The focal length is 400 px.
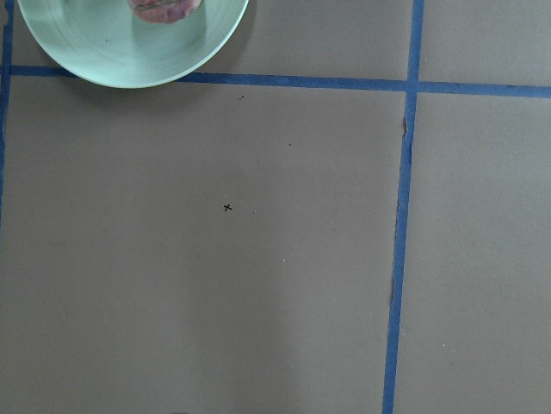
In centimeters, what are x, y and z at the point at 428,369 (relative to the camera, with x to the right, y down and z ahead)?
(14.4, 15.6, 37.9)

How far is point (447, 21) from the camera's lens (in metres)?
0.372

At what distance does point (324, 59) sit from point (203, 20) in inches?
4.77

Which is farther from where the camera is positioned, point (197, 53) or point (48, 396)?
point (48, 396)

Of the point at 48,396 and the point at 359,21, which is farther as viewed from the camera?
the point at 48,396

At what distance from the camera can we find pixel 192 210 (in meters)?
0.392

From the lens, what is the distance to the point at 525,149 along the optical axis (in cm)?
36.9

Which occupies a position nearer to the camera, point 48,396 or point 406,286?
point 406,286

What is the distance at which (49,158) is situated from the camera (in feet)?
1.316

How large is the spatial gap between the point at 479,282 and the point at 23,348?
45.8cm

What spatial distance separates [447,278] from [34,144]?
1.404 ft

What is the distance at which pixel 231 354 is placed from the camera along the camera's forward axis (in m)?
0.392

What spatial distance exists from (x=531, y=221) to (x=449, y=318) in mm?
118

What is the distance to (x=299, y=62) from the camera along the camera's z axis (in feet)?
1.253

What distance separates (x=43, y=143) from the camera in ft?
1.317

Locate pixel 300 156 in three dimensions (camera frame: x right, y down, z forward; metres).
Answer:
(0.023, -0.047, 0.384)

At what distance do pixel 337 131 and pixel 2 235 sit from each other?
1.166 ft

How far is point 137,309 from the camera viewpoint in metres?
0.398

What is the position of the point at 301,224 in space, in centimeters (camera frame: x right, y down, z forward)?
(2.4, 1.8, 38.5)

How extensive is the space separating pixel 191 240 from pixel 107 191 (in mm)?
98

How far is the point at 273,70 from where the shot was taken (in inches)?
15.11
